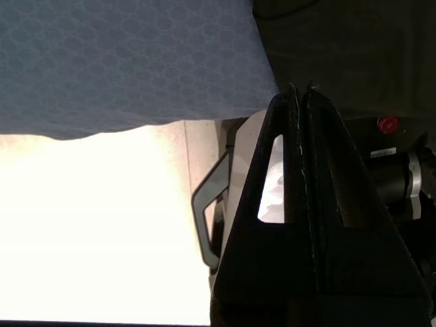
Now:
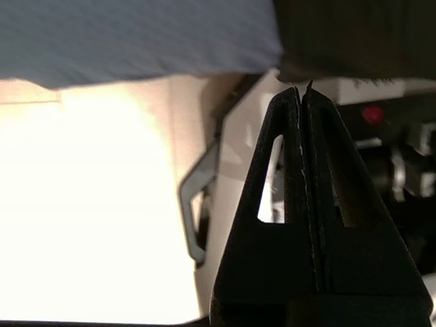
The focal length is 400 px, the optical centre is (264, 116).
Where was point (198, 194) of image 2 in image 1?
[212, 204]
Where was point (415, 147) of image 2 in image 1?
[433, 150]
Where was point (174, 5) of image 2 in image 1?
[166, 77]
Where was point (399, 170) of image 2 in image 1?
[415, 176]
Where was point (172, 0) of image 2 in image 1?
[164, 73]
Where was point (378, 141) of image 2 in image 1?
[394, 149]
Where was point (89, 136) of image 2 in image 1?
[104, 141]
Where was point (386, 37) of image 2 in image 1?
[395, 93]
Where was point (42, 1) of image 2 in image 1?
[28, 81]
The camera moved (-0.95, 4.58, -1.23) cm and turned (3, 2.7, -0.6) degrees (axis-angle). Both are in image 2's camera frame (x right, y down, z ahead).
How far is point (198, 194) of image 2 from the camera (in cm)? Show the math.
Same point in image 1: (212, 204)
Lens distortion: small
Without the rotation = (212, 204) rotated by (-3, -2.7, 0.6) degrees = (191, 226)
Disparity in y = 226 − 194 = 32 px
Pixels from centre = 226 − 116 = 110 px
Depth = (focal length × move down − pixels from centre × move ahead) ÷ disparity = (400 × 4.58 − 110 × (-1.23)) ÷ 32 = (1832 − (-135.3)) ÷ 32 = 1967.3 ÷ 32 = 61.5 cm
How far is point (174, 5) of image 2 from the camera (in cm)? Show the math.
Same point in image 1: (166, 77)
Lens distortion: small
Without the rotation = (166, 77) rotated by (-3, -2.7, 0.6) degrees = (146, 97)
Disparity in y = 97 − 5 = 92 px
Pixels from centre = 97 − 116 = -19 px
Depth = (focal length × move down − pixels from centre × move ahead) ÷ disparity = (400 × 4.58 − (-19) × (-1.23)) ÷ 92 = (1832 − 23.37) ÷ 92 = 1808.63 ÷ 92 = 19.7 cm
